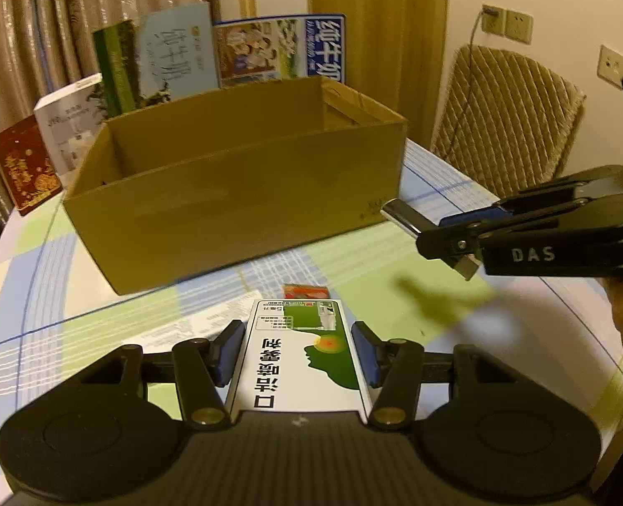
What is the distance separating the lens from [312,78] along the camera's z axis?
0.41m

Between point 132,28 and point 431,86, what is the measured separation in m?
0.90

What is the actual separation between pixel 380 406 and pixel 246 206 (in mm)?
238

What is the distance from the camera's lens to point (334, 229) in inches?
13.56

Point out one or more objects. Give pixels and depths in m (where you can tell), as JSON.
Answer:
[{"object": "table", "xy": [535, 320], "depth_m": 0.256}, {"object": "big carton", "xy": [233, 212], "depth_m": 0.276}, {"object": "red snack pack", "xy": [306, 290]}]

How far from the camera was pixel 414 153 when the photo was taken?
1.655ft

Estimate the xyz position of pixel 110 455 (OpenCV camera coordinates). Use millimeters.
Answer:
(-37, 38, 40)

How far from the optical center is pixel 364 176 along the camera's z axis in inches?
12.18

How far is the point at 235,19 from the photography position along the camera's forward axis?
44.3 cm

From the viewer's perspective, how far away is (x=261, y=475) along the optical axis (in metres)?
0.04

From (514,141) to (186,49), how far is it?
81.4 cm

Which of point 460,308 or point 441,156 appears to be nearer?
point 460,308

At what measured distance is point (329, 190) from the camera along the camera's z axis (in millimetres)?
303

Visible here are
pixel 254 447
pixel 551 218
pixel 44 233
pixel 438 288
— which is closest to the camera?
pixel 254 447

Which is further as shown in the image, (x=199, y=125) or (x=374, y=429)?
(x=199, y=125)

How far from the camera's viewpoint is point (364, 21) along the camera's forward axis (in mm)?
631

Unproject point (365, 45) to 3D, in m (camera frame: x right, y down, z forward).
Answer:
(0.149, -0.548, 0.683)

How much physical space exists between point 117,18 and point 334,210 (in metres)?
1.35
